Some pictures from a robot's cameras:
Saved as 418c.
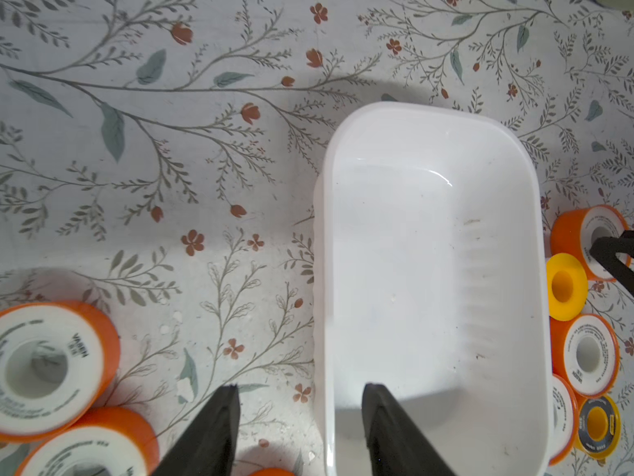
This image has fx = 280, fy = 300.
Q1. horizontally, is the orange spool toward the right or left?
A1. left

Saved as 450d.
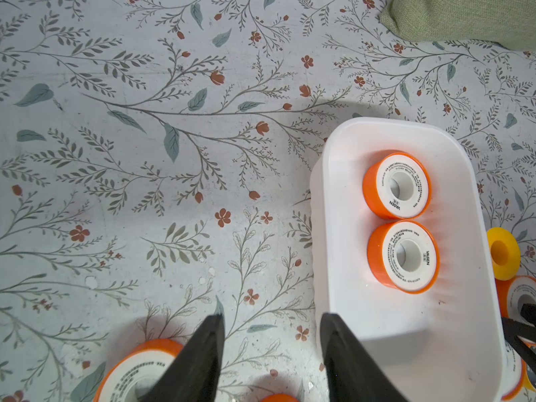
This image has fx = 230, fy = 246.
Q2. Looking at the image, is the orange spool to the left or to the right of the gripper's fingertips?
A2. left

